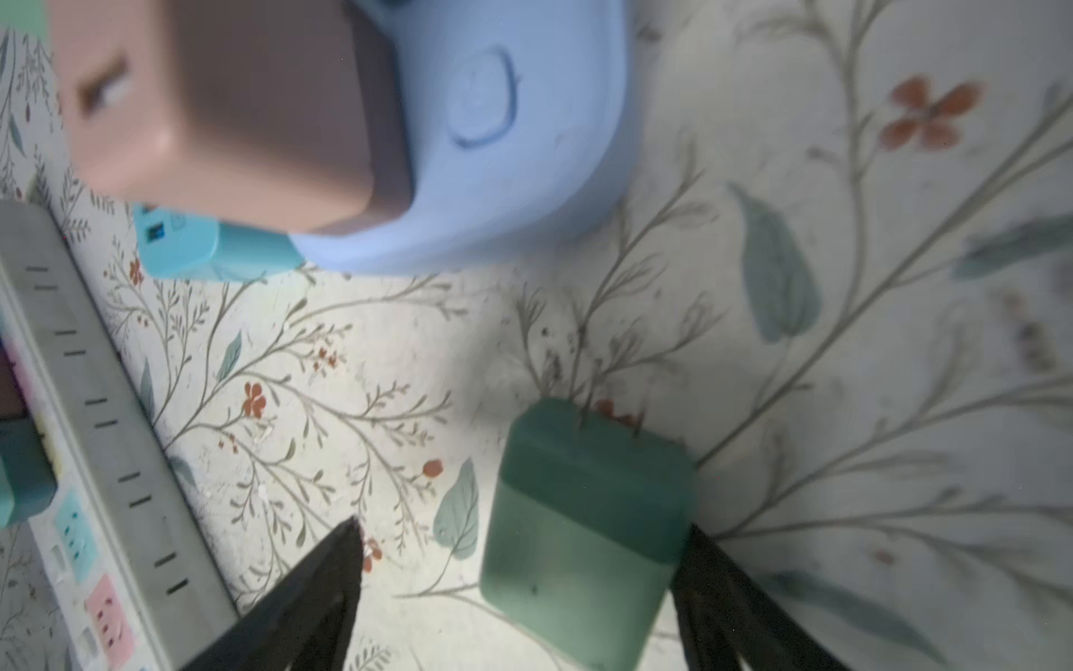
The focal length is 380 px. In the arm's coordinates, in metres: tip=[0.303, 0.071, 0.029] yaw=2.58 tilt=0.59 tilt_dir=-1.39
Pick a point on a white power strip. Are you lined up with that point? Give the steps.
White power strip: at (147, 606)
Spot straight below the gripper: (512, 541)
Gap right in the image ≈ -0.167 m
Gap up in the image ≈ -0.063 m
Image right, in the arm's axes = (cos(yaw), sin(yaw)) = (cos(2.58), sin(2.58)) = (-0.846, 0.533)
Image up, in the arm's axes = (-sin(yaw), cos(yaw)) = (-0.533, -0.846)
Move = gap right × image right + gap up × image up = -0.167 × (-0.846, 0.533) + (-0.063) × (-0.533, -0.846) = (0.175, -0.036) m
Target = tip + move = (0.303, 0.071) + (0.175, -0.036) = (0.478, 0.035) m
Distance to move = √(0.175² + (-0.036)²) = 0.179 m
Lined up (within 0.02 m)? 0.179 ≥ 0.02, so no
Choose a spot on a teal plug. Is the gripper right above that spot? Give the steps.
Teal plug: at (188, 245)
Spot straight below the gripper: (512, 541)
Gap right in the image ≈ -0.108 m
Gap up in the image ≈ 0.075 m
Image right, in the arm's axes = (cos(yaw), sin(yaw)) = (cos(2.58), sin(2.58)) = (-0.846, 0.533)
Image up, in the arm's axes = (-sin(yaw), cos(yaw)) = (-0.533, -0.846)
Move = gap right × image right + gap up × image up = -0.108 × (-0.846, 0.533) + 0.075 × (-0.533, -0.846) = (0.051, -0.121) m
Target = tip + move = (0.303, 0.071) + (0.051, -0.121) = (0.354, -0.050) m
Distance to move = √(0.051² + (-0.121)²) = 0.131 m
Lined up (within 0.02 m)? 0.131 ≥ 0.02, so no
